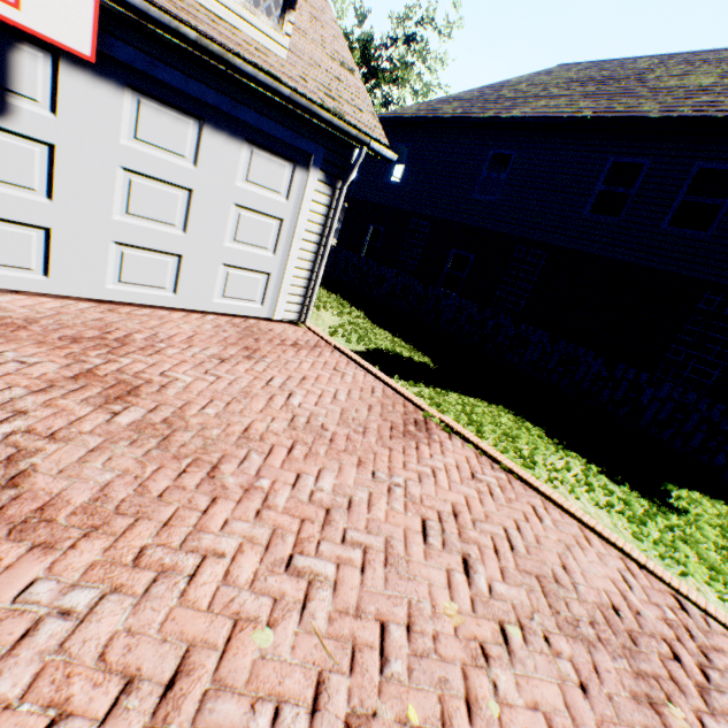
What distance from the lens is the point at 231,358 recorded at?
4.95 meters

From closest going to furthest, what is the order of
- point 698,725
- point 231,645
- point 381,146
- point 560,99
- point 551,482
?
point 231,645
point 698,725
point 551,482
point 381,146
point 560,99

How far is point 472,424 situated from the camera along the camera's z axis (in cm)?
543

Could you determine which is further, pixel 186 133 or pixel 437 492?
pixel 186 133

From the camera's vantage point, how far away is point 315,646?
199 centimetres

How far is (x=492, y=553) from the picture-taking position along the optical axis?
3130 mm

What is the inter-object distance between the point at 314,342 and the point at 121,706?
5.51m

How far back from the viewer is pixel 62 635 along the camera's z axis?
168cm

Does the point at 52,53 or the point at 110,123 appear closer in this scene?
the point at 52,53

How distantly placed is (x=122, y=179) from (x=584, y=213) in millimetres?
11490

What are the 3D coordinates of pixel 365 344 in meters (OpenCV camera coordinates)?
(0.02, -0.38, 7.29)

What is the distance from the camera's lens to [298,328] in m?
7.17

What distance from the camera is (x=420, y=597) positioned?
2.50m

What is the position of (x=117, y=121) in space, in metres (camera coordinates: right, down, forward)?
(-2.95, -2.90, 4.41)

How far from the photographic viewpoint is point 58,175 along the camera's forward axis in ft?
14.1

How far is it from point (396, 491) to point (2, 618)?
265 cm

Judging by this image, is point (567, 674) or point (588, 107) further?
point (588, 107)

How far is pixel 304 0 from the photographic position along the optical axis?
6926 mm

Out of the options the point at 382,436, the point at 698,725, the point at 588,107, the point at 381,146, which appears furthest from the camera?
the point at 588,107

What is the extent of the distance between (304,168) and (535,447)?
224 inches

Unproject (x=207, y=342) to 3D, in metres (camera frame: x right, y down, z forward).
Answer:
(-2.20, -0.30, 5.17)

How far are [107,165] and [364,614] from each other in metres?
5.56

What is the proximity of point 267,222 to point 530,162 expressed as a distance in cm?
1007
